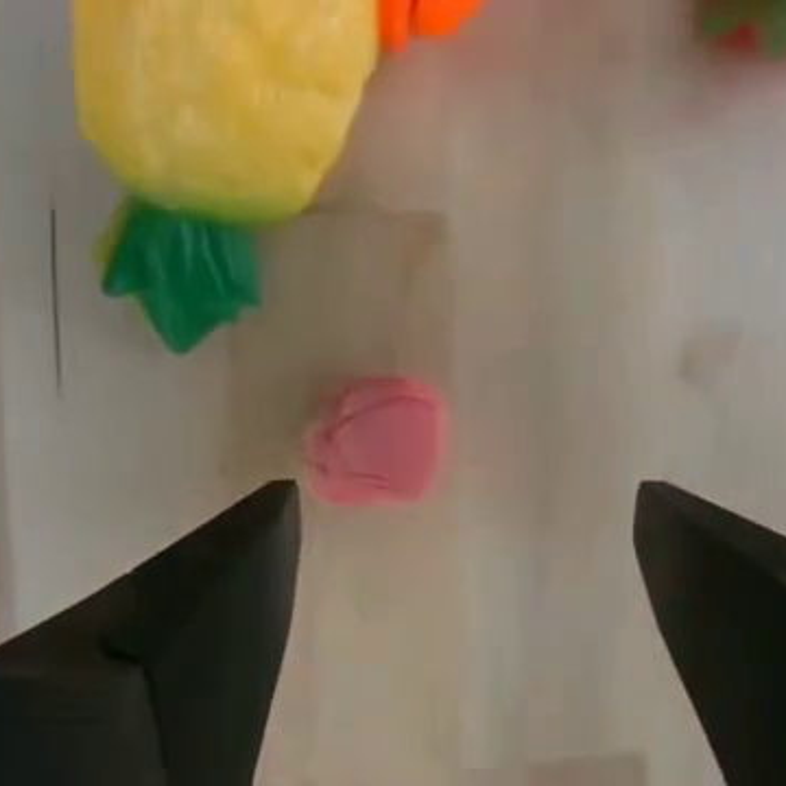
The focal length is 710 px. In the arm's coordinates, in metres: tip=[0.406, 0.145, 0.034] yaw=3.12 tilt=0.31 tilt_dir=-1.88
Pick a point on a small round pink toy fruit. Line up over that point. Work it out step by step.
Small round pink toy fruit: at (376, 437)
Spot straight below the gripper: (452, 466)
Error right in the image ≈ -0.016 m
Error up in the image ≈ 0.008 m
Image right, in the arm's axes = (cos(yaw), sin(yaw)) = (cos(3.12), sin(3.12)) = (-1.000, 0.022)
Image up, in the arm's axes = (-sin(yaw), cos(yaw)) = (-0.022, -1.000)
Move = error right × image right + error up × image up = -0.016 × (-1.000, 0.022) + 0.008 × (-0.022, -1.000) = (0.016, -0.008) m
New position = tip + move = (0.406, 0.145) + (0.016, -0.008) = (0.422, 0.137) m
Length of the move = √(0.016² + (-0.008)²) = 0.018 m
Lined up before moving (within 0.02 m)? 0.018 < 0.02, so yes
